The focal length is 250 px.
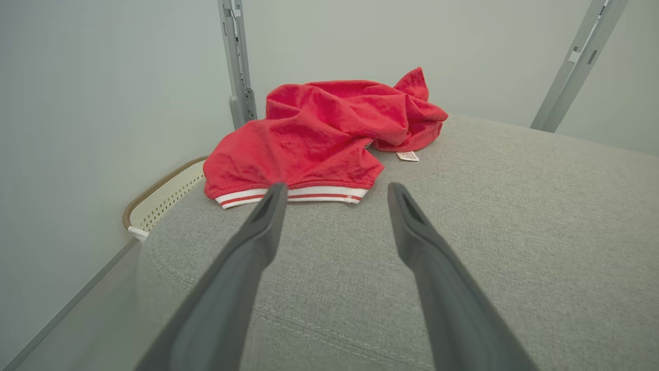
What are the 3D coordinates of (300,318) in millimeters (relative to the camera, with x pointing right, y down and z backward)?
(-22, 115, -204)

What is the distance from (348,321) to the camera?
20.0 cm

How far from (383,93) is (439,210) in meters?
0.186

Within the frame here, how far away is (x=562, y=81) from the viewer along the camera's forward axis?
662 mm

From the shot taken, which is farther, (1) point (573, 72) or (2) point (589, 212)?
(1) point (573, 72)

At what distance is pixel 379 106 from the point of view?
1.099 ft

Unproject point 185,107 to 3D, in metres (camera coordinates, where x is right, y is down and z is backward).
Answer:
(-0.376, -0.184, -0.655)

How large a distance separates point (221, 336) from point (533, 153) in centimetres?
46.4

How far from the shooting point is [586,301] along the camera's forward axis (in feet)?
0.651

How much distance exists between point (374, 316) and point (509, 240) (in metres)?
0.155

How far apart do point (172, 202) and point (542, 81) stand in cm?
105.8

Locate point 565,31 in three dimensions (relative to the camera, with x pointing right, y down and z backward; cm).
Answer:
(60.4, -37.4, -60.3)

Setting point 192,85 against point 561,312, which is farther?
point 192,85

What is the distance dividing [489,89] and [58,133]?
3.254 feet

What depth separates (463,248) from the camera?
0.235m

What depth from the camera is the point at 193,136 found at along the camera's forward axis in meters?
0.706

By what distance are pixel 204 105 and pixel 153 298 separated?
62.0 cm

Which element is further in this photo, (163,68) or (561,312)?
(163,68)

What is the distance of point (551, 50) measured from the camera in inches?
25.01

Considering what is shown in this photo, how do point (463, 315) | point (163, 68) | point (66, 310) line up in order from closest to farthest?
point (463, 315), point (66, 310), point (163, 68)

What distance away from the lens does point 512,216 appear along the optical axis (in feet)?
0.867

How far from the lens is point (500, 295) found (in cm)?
20.5

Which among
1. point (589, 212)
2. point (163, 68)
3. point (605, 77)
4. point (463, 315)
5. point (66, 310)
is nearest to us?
point (463, 315)
